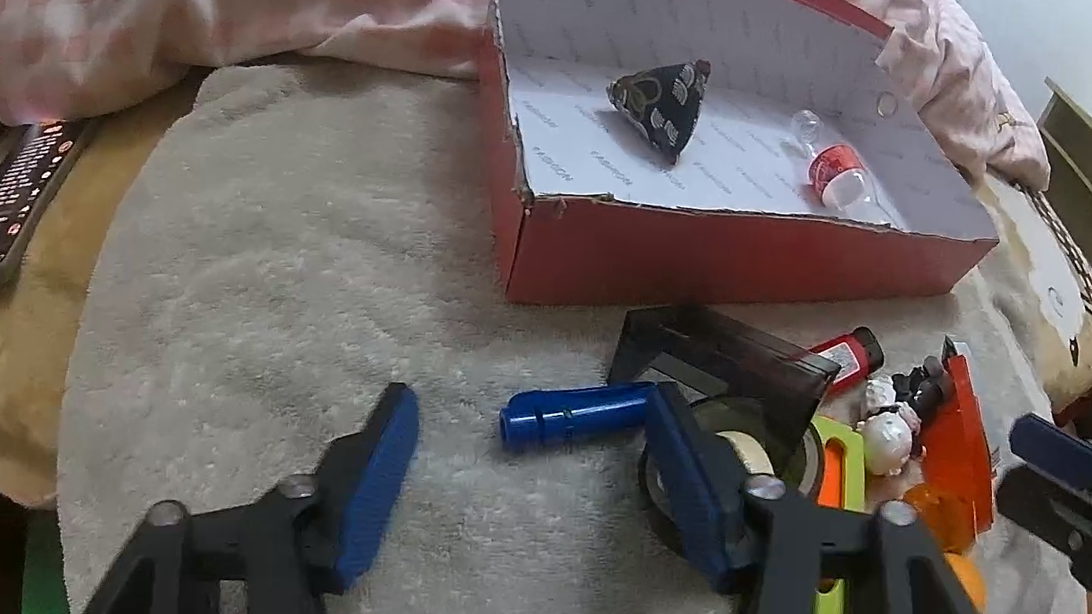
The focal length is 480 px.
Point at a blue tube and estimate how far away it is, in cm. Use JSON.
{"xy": [579, 416], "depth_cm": 12.3}
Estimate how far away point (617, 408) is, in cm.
12.5
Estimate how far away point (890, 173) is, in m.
0.263
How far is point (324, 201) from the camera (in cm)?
16.9
